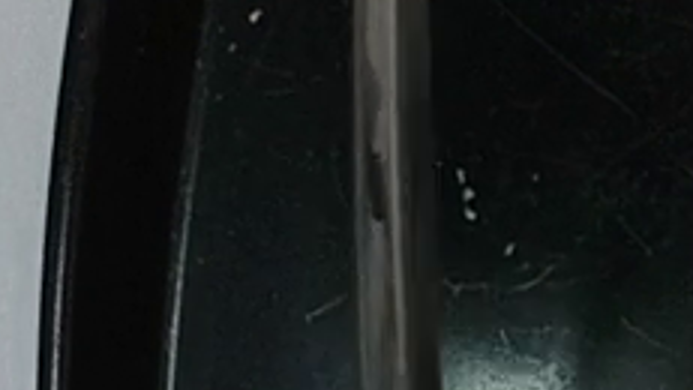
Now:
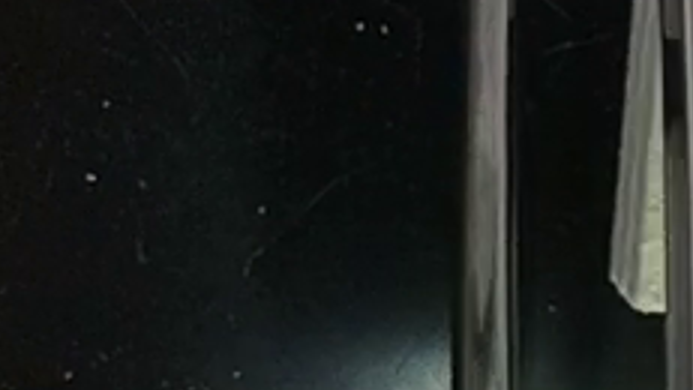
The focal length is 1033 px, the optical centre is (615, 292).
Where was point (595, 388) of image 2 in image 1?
out of view
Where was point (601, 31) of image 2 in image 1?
out of view
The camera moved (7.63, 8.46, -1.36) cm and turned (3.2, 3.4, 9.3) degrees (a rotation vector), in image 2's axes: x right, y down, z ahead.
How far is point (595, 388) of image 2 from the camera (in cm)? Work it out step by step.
Same point in image 1: out of view, so can't triangulate
Estimated depth ≈ 22.4 cm
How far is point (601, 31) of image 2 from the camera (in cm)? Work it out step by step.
Same point in image 1: out of view, so can't triangulate
Estimated depth ≈ 20.9 cm
